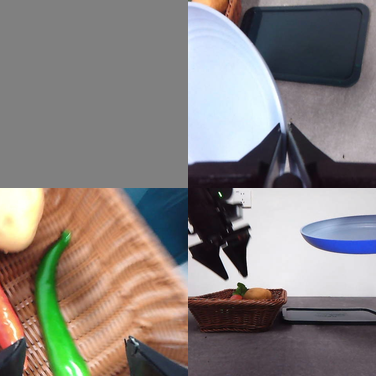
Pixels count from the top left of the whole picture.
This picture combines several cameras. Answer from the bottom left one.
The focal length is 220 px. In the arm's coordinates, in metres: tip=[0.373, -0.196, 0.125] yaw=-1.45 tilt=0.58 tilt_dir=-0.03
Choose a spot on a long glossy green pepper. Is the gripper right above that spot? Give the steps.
Long glossy green pepper: pixel (58, 328)
Spot straight below the gripper: (70, 345)
Gap right in the picture ≈ -0.010 m
Gap up in the picture ≈ 0.015 m
Picture right, in the arm's axes = (cos(yaw), sin(yaw)) = (cos(-1.45), sin(-1.45)) = (0.121, -0.993)
Picture up, in the arm's axes = (-sin(yaw), cos(yaw)) = (0.993, 0.121)
Move = gap right × picture right + gap up × picture up = -0.010 × (0.121, -0.993) + 0.015 × (0.993, 0.121) = (0.014, 0.012) m
New position = tip + move = (0.373, -0.196) + (0.014, 0.012) = (0.387, -0.184) m
Length of the move = √(0.014² + 0.012²) = 0.018 m
Lined up (within 0.02 m)? 0.018 < 0.02, so yes
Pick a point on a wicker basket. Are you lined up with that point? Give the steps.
Wicker basket: pixel (137, 304)
Spot straight below the gripper: (70, 345)
Gap right in the picture ≈ 0.076 m
Gap up in the picture ≈ 0.044 m
Picture right, in the arm's axes = (cos(yaw), sin(yaw)) = (cos(-1.45), sin(-1.45)) = (0.121, -0.993)
Picture up, in the arm's axes = (-sin(yaw), cos(yaw)) = (0.993, 0.121)
Move = gap right × picture right + gap up × picture up = 0.076 × (0.121, -0.993) + 0.044 × (0.993, 0.121) = (0.053, -0.070) m
New position = tip + move = (0.373, -0.196) + (0.053, -0.070) = (0.426, -0.266) m
Length of the move = √(0.053² + (-0.070)²) = 0.088 m
Lined up (within 0.02 m)? 0.088 ≥ 0.02, so no
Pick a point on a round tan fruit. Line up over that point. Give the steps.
Round tan fruit: pixel (9, 212)
Spot straight below the gripper: (70, 345)
Gap right in the picture ≈ -0.053 m
Gap up in the picture ≈ 0.110 m
Picture right, in the arm's axes = (cos(yaw), sin(yaw)) = (cos(-1.45), sin(-1.45)) = (0.121, -0.993)
Picture up, in the arm's axes = (-sin(yaw), cos(yaw)) = (0.993, 0.121)
Move = gap right × picture right + gap up × picture up = -0.053 × (0.121, -0.993) + 0.110 × (0.993, 0.121) = (0.103, 0.066) m
New position = tip + move = (0.373, -0.196) + (0.103, 0.066) = (0.476, -0.130) m
Length of the move = √(0.103² + 0.066²) = 0.122 m
Lined up already (within 0.02 m)? 0.122 ≥ 0.02, so no
